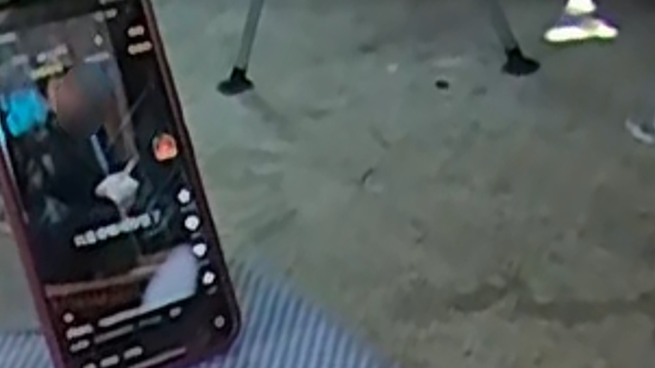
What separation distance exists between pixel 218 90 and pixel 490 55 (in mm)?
614

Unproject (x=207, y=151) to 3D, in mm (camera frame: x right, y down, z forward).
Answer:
(-266, -73, 2829)

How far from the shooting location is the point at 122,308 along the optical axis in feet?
1.69

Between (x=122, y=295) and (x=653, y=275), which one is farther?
(x=653, y=275)

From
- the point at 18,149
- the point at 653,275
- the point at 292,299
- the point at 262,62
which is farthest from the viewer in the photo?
the point at 262,62

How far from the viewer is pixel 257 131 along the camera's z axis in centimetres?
269.5

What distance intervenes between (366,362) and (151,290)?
0.302 ft

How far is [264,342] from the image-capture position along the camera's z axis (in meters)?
0.54

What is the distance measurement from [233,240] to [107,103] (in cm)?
171.2

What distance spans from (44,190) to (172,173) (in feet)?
0.17

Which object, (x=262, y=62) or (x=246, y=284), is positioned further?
(x=262, y=62)

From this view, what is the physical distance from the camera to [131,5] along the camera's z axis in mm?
524

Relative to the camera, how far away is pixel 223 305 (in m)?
0.53

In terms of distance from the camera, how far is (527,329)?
189.7 centimetres

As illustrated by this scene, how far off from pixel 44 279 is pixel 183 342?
62mm

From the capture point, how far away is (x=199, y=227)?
529mm

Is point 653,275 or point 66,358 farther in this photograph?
point 653,275

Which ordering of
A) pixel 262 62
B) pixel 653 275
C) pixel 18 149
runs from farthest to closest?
pixel 262 62 → pixel 653 275 → pixel 18 149

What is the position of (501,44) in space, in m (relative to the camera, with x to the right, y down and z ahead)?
(0.390, -0.312, 2.795)

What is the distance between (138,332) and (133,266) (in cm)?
2.7

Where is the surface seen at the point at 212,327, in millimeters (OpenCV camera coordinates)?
(-48, 59, 530)

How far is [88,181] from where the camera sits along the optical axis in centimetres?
51.3

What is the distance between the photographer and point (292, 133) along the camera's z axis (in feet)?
8.78
